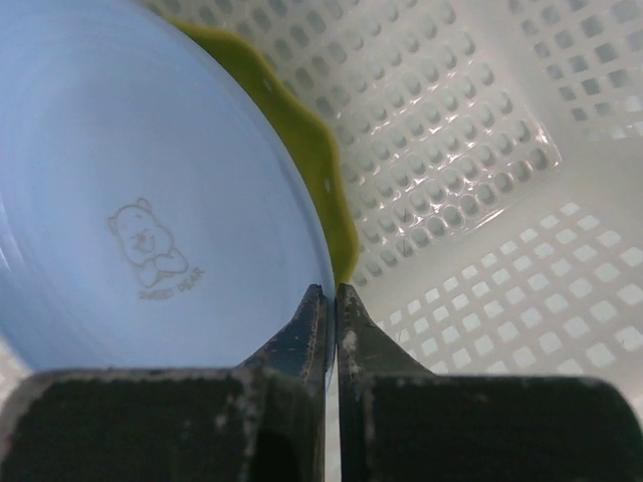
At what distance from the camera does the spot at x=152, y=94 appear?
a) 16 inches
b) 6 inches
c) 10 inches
b
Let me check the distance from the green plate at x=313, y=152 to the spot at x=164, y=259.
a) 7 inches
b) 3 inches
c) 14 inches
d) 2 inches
b
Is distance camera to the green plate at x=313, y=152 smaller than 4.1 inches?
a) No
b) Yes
a
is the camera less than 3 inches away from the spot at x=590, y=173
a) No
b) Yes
a
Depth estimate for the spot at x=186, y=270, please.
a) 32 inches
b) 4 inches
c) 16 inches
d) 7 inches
d
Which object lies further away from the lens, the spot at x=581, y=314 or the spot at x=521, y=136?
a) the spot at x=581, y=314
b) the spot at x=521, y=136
b
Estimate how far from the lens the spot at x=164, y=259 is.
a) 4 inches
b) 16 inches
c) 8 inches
c
